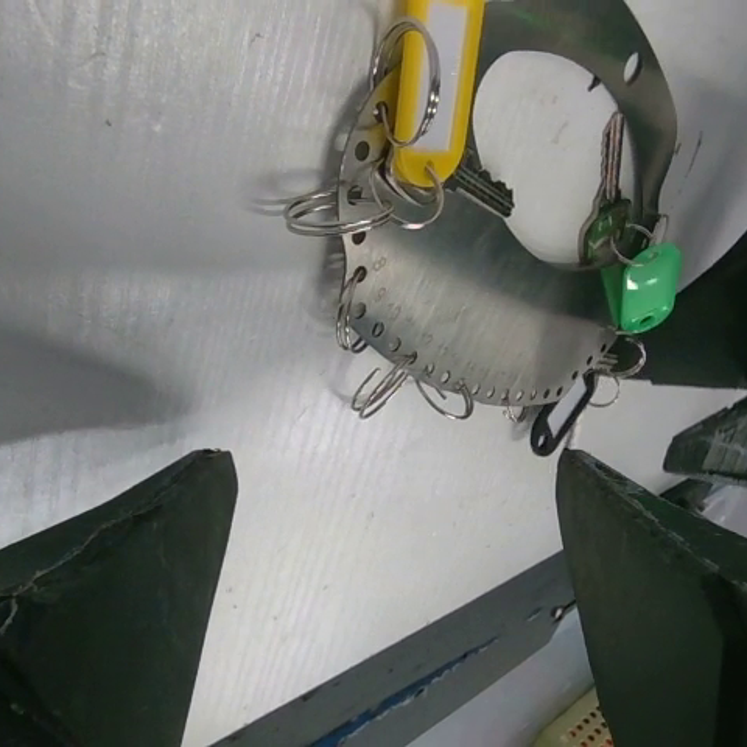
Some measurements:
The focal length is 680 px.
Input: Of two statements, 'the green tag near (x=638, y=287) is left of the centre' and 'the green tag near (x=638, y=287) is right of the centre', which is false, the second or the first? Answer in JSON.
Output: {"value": "the first"}
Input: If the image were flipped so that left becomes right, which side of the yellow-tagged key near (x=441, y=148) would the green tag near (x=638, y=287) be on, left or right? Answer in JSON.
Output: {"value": "left"}
